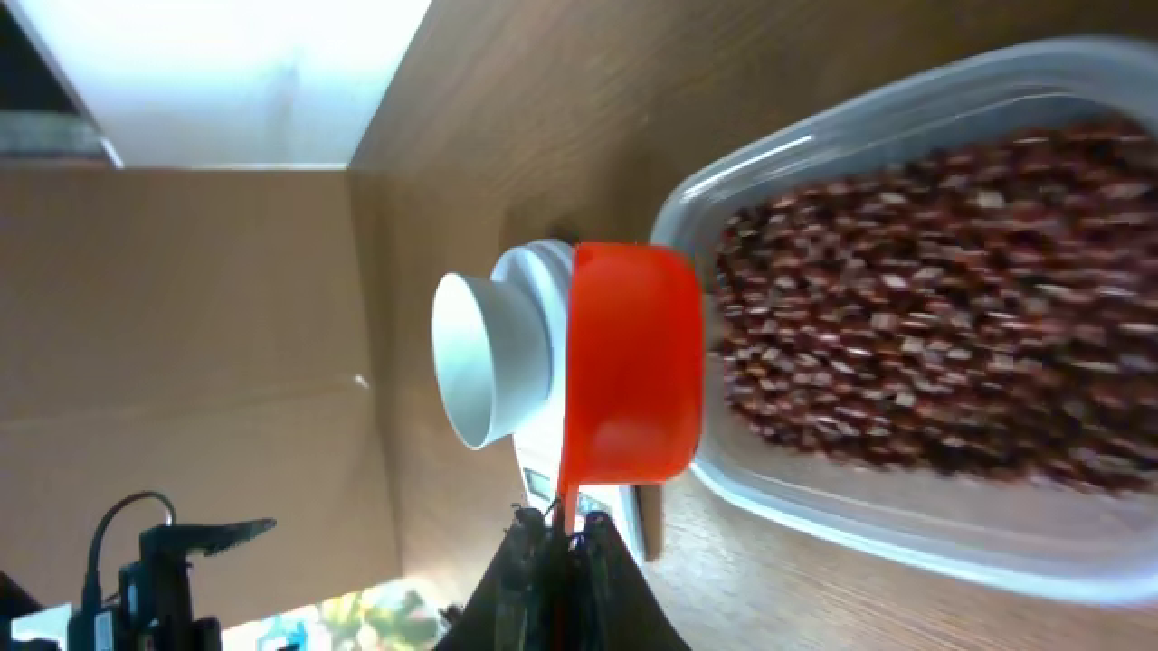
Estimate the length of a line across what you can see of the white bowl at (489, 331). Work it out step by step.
True size ≈ 9.8 cm
Opposite edges: (481, 280), (503, 434)
Apparent size = √((503 - 481)² + (434 - 280)²) = 156 px
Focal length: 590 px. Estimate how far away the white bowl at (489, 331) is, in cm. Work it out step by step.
Distance from the camera = focal length × true size / apparent size = 590 × 9.8 / 156 = 37.1 cm
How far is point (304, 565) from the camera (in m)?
1.089
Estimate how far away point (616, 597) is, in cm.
6.4
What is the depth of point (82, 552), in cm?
93.6
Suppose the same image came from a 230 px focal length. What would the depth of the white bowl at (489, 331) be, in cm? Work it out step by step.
Distance from the camera = focal length × true size / apparent size = 230 × 9.8 / 156 = 14.4 cm
